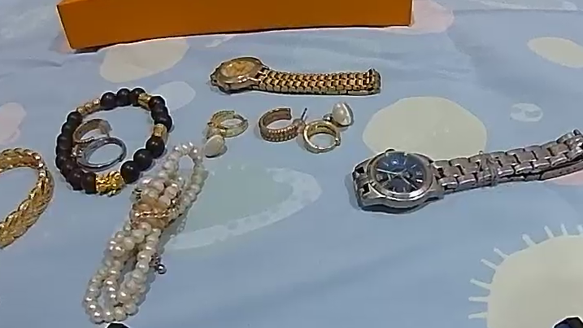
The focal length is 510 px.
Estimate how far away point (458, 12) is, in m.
0.276
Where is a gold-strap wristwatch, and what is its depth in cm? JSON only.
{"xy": [245, 73], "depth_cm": 22.7}
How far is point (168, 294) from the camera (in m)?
0.148
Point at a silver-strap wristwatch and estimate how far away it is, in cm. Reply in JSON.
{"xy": [393, 180], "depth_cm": 17.0}
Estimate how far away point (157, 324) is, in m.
0.141
